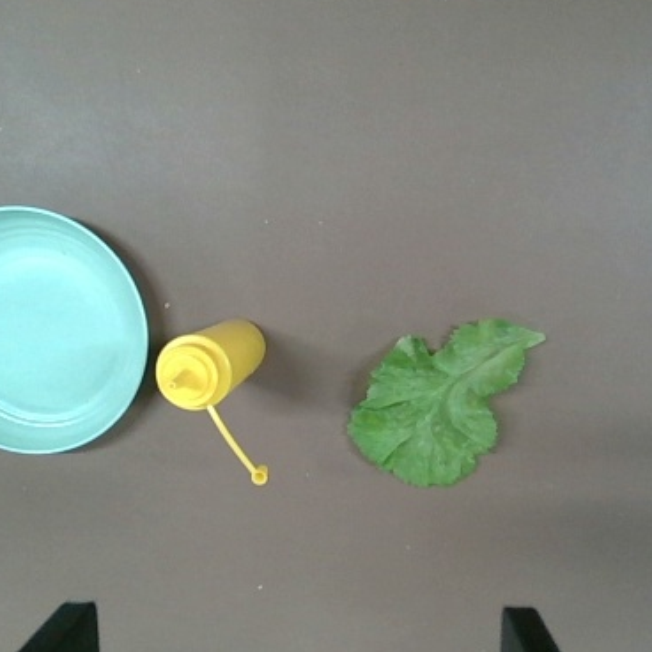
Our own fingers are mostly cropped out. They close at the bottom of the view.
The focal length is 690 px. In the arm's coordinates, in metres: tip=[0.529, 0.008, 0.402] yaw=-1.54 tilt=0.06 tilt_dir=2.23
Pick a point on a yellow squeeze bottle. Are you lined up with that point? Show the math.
Yellow squeeze bottle: pixel (208, 362)
Spot straight below the gripper: (357, 372)
Error right in the image ≈ -0.085 m
Error up in the image ≈ 0.029 m
Image right, in the arm's axes = (cos(yaw), sin(yaw)) = (cos(-1.54), sin(-1.54)) = (0.031, -1.000)
Image up, in the arm's axes = (-sin(yaw), cos(yaw)) = (1.000, 0.031)
Move = error right × image right + error up × image up = -0.085 × (0.031, -1.000) + 0.029 × (1.000, 0.031) = (0.026, 0.086) m
Target = tip + move = (0.529, 0.008) + (0.026, 0.086) = (0.555, 0.094) m
Length of the move = √(0.026² + 0.086²) = 0.090 m
Lined up (within 0.02 m)? 0.090 ≥ 0.02, so no
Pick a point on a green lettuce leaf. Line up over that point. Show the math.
Green lettuce leaf: pixel (424, 424)
Spot straight below the gripper: (357, 372)
Error right in the image ≈ 0.055 m
Error up in the image ≈ -0.042 m
Image right, in the arm's axes = (cos(yaw), sin(yaw)) = (cos(-1.54), sin(-1.54)) = (0.031, -1.000)
Image up, in the arm's axes = (-sin(yaw), cos(yaw)) = (1.000, 0.031)
Move = error right × image right + error up × image up = 0.055 × (0.031, -1.000) + (-0.042) × (1.000, 0.031) = (-0.040, -0.056) m
Target = tip + move = (0.529, 0.008) + (-0.040, -0.056) = (0.489, -0.048) m
Length of the move = √((-0.040)² + (-0.056)²) = 0.069 m
Lined up before moving (within 0.02 m)? 0.069 ≥ 0.02, so no
